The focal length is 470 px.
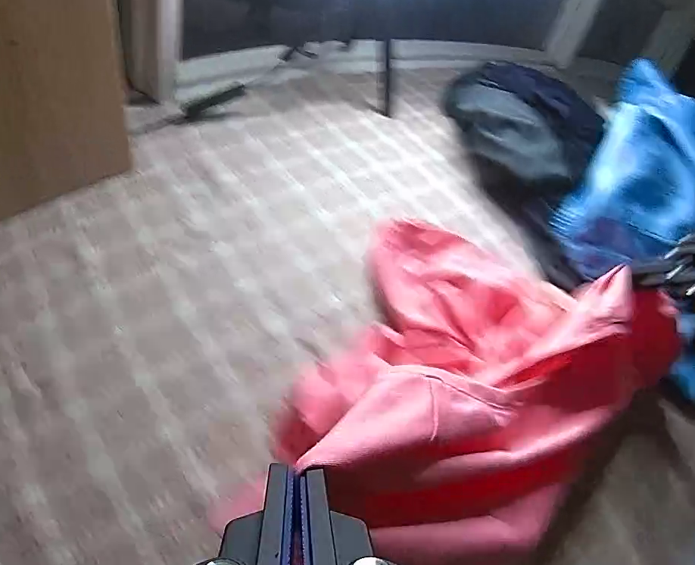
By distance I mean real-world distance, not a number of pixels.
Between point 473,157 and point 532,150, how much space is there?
0.068 metres

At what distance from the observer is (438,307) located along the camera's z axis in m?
0.345

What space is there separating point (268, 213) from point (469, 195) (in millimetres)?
205

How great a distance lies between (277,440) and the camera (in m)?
0.256

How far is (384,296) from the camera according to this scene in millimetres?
340

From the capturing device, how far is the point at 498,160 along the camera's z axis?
1.547 feet

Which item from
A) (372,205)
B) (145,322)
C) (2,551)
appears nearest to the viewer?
(2,551)

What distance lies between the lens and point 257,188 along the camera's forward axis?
1.257ft

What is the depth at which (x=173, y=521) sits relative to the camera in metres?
0.213

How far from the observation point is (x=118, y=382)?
0.831ft

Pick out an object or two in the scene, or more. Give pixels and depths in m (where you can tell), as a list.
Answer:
- blue garment [653,190]: 0.411 m
- pink garment [465,393]

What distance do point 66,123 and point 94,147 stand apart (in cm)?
3.3

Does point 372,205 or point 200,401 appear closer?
point 200,401

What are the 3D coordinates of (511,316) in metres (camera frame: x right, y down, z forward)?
(0.125, 0.023, 0.338)

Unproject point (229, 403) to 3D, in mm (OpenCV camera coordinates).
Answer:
(-70, 71, 264)

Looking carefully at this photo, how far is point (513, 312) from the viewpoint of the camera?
338mm

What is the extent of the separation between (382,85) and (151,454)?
47.0 centimetres

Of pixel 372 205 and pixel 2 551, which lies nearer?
pixel 2 551
